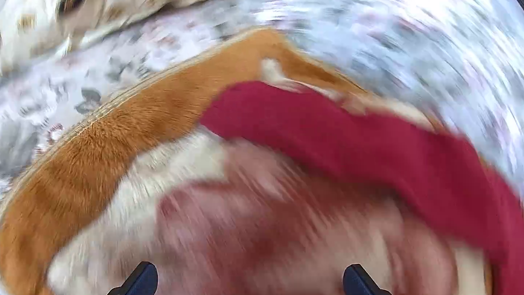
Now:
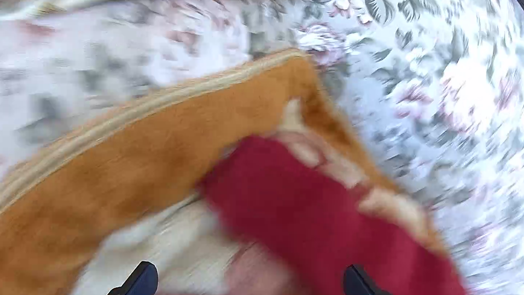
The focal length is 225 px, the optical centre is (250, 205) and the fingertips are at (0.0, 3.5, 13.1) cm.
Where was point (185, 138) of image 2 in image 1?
[181, 94]
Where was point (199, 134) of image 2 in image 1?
[190, 90]
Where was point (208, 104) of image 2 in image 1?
[193, 73]
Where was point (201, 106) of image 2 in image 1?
[188, 74]
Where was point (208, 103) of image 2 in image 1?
[192, 72]
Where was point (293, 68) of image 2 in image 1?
[257, 37]
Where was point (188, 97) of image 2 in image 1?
[177, 72]
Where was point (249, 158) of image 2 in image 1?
[233, 97]
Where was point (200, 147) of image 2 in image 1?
[193, 97]
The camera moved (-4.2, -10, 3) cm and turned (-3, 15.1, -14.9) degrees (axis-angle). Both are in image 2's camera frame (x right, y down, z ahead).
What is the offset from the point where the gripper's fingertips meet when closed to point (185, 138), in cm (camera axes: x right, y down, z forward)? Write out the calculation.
In image 1: (181, 94)
Lens distortion: too large to triangulate
Depth ≈ 14.6 cm
Right of the camera ≈ -4.5 cm
Down from the camera ≈ -4.6 cm
From the fingertips = (right, down, depth) − fingertips = (-4.5, -4.6, 14.6) − (0.0, 3.5, 13.1) = (-4.5, -8.1, 1.5) cm
Between the fingers? no
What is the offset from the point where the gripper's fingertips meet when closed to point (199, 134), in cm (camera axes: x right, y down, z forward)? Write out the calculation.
In image 1: (190, 90)
Lens distortion: too large to triangulate
Depth ≈ 15.3 cm
Right of the camera ≈ -3.7 cm
Down from the camera ≈ -5.1 cm
From the fingertips = (right, down, depth) − fingertips = (-3.7, -5.1, 15.3) − (0.0, 3.5, 13.1) = (-3.7, -8.6, 2.2) cm
Between the fingers? no
